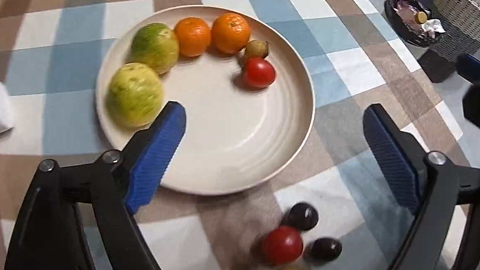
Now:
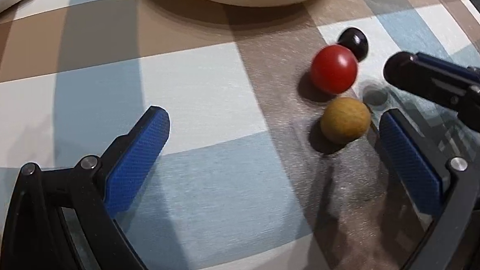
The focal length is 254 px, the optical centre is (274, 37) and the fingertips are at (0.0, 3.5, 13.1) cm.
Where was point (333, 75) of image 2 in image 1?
[280, 253]
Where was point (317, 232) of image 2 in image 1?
out of view
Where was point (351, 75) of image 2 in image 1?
[298, 250]
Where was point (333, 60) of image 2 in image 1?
[280, 242]
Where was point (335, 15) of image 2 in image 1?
[294, 173]
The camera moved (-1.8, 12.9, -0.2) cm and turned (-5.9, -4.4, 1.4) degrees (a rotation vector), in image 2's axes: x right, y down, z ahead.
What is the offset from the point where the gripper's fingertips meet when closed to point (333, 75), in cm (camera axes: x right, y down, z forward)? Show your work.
Match in image 1: (280, 253)
Lens distortion: too large to triangulate
Estimated depth ≈ 15.8 cm
Right of the camera = (x − centre x) × depth / focal length = (333 − 274) × 15.8 / 254 = 3.7 cm
Down from the camera = (y − centre y) × depth / focal length = (75 − 37) × 15.8 / 254 = 2.4 cm
Offset = (right, down, depth) − fingertips = (3.7, 2.4, 15.8) − (0.0, 3.5, 13.1) = (3.7, -1.1, 2.7) cm
Between the fingers? no
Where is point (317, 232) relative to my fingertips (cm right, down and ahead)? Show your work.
Match in image 1: out of view, so can't triangulate
Estimated depth ≈ 11.1 cm
Right of the camera ≈ 2.5 cm
Down from the camera ≈ 11.2 cm
Offset = (right, down, depth) − fingertips = (2.5, 11.2, 11.1) − (0.0, 3.5, 13.1) = (2.5, 7.7, -2.0) cm
Between the fingers? no
